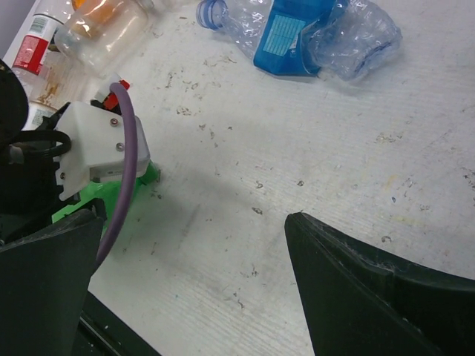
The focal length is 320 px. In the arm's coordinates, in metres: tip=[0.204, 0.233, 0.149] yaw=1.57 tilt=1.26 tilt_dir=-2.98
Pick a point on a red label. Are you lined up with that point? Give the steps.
Red label: pixel (33, 47)
Going straight down, the gripper lands at: (276, 252)
Gap right in the image ~ -0.304 m
Gap up in the image ~ 0.297 m
Image right, in the arm's axes = (cos(yaw), sin(yaw)) = (cos(1.57), sin(1.57)) = (0.001, 1.000)
Image up, in the arm's axes = (-sin(yaw), cos(yaw)) = (-1.000, 0.001)
Move = gap right * image right + gap up * image up = -0.304 * (0.001, 1.000) + 0.297 * (-1.000, 0.001) = (-0.297, -0.304) m
Goal = tip + move = (0.204, 0.233) + (-0.297, -0.304) = (-0.093, -0.071) m
Length of the move = sqrt((-0.297)**2 + (-0.304)**2) = 0.425 m
Lined up (within 0.02 m)? 0.425 >= 0.02, so no
